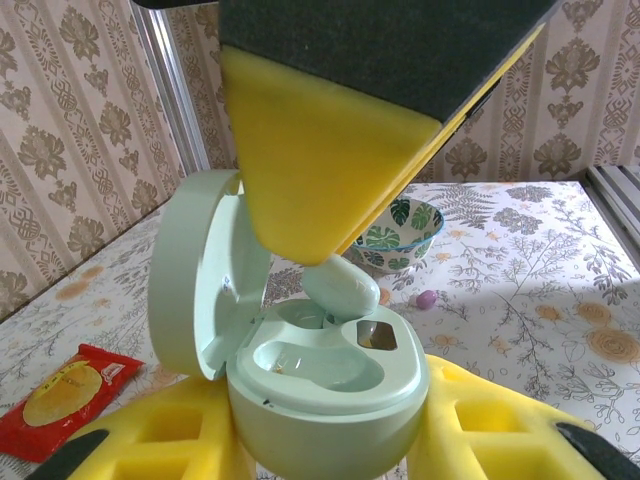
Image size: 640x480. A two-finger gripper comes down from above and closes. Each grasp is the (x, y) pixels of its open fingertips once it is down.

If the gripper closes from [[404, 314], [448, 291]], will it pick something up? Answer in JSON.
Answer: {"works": true}

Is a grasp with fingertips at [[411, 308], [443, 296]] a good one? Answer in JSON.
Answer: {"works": true}

